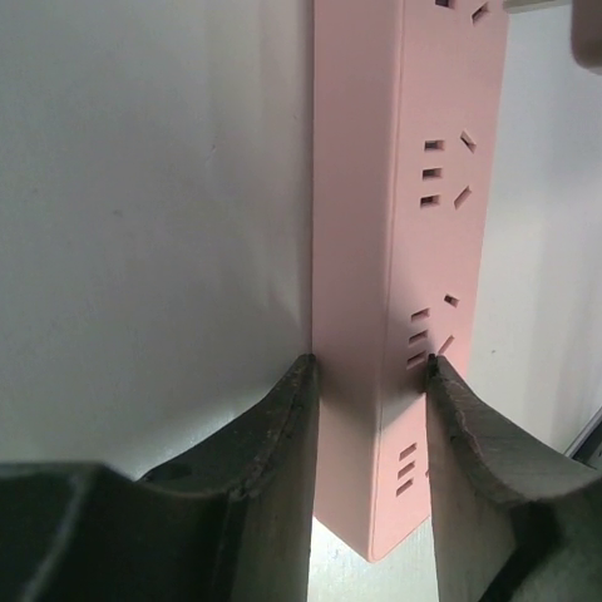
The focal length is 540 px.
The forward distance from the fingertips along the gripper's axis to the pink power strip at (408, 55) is 2.7 centimetres.
